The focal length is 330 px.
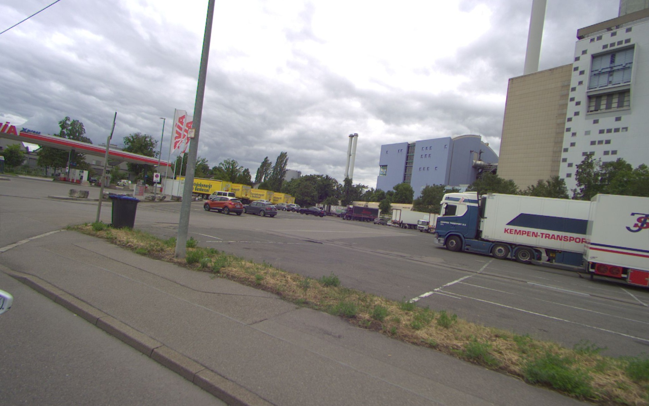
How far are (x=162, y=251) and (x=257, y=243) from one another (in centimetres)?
513

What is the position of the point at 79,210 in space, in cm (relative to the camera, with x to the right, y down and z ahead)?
(-1137, -9, 1538)

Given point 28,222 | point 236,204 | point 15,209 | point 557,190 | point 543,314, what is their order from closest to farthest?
point 543,314, point 28,222, point 15,209, point 236,204, point 557,190

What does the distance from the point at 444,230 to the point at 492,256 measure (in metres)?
3.69

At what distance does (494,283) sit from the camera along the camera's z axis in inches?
445

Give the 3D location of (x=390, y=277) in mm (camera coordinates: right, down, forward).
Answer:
(1721, 1678, 8860)

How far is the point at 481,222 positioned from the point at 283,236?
12880 millimetres

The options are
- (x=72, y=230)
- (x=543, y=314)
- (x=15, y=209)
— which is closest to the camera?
(x=543, y=314)

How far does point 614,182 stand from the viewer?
64.4m

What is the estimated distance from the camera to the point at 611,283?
1638 centimetres

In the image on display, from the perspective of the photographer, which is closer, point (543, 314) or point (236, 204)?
point (543, 314)

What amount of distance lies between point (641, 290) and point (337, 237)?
50.6 feet

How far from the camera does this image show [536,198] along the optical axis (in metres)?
72.4

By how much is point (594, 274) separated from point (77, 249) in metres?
20.6

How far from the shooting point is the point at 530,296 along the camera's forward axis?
9447mm

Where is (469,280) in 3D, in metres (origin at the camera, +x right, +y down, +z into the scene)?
(4.68, 2.16, 10.94)

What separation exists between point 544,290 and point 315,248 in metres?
8.50

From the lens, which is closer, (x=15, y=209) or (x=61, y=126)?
(x=15, y=209)

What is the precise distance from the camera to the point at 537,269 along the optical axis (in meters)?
18.3

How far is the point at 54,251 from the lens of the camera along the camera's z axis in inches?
265

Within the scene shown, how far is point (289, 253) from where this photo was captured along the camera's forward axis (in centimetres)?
1086

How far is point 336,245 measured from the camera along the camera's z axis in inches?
701
